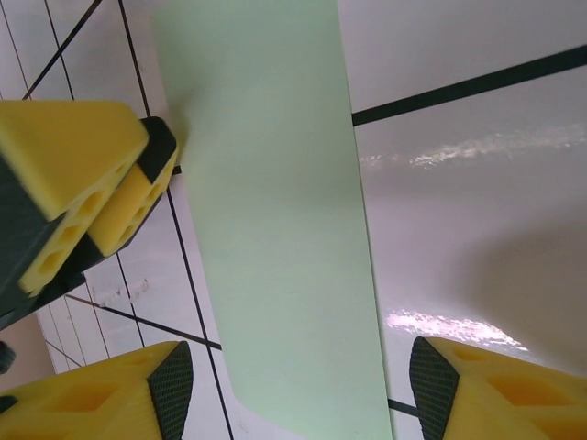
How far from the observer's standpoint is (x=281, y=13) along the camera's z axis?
0.393 feet

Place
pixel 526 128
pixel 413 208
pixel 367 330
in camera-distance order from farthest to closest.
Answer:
pixel 367 330 → pixel 413 208 → pixel 526 128

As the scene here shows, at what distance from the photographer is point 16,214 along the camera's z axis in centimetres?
9.4

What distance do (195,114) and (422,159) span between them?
0.11 meters

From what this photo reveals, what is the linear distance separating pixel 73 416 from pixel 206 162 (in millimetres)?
125

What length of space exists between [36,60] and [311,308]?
0.30 m

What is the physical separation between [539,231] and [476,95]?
3.6 centimetres

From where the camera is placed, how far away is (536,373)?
69mm

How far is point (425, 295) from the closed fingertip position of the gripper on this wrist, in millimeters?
44

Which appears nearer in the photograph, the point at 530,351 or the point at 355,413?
the point at 530,351

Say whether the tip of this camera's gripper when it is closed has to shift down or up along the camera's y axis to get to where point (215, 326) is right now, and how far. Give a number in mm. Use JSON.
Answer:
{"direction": "down", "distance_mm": 23}

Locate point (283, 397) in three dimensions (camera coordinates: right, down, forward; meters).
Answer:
(-0.004, 0.084, 0.174)

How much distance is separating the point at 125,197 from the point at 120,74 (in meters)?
0.09

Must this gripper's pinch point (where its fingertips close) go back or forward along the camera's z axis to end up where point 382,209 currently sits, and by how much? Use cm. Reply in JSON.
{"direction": "forward", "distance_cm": 2.0}

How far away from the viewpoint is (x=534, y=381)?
0.07 metres

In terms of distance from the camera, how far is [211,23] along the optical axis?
0.14 metres

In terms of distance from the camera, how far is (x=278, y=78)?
5.03 inches

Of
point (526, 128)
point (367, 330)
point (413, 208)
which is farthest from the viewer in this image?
point (367, 330)

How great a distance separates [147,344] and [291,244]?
195mm

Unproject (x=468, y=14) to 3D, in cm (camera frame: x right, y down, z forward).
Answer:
(4.1, -5.0, 8.5)

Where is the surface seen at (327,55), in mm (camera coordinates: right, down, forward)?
(11, -53, 112)

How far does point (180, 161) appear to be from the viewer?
18.3 centimetres

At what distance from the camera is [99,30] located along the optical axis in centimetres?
20.5

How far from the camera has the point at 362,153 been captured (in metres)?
0.11

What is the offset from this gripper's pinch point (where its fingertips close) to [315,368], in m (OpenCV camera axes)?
(0.007, 0.027, 0.060)

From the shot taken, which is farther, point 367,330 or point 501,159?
point 367,330

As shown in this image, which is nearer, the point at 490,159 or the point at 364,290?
the point at 490,159
